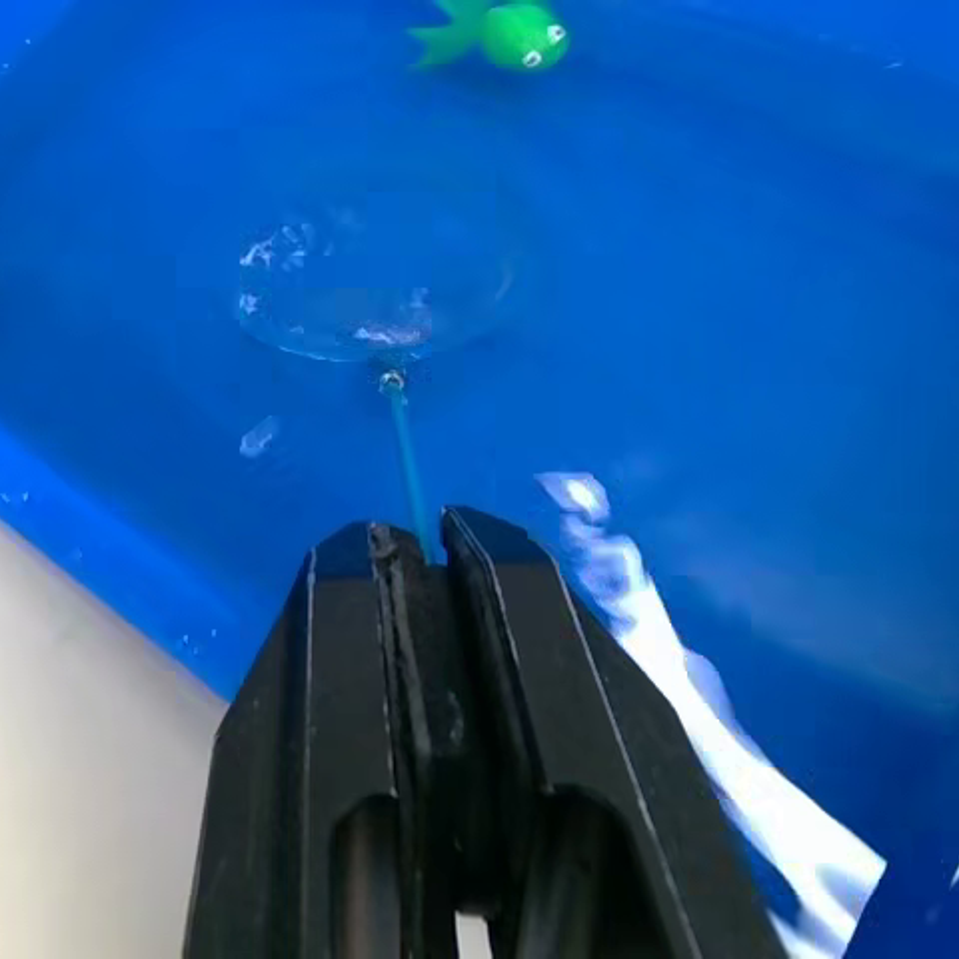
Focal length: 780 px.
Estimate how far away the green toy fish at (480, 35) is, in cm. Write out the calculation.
True size ≈ 3.7 cm
Edges: (414, 35), (568, 35)
Apparent size = 568 − 414 = 154 px
Depth = focal length × true size ÷ apparent size = 780 × 3.7 ÷ 154 = 18.7 cm
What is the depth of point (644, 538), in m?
0.140
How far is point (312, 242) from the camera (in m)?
0.173
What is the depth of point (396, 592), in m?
0.074
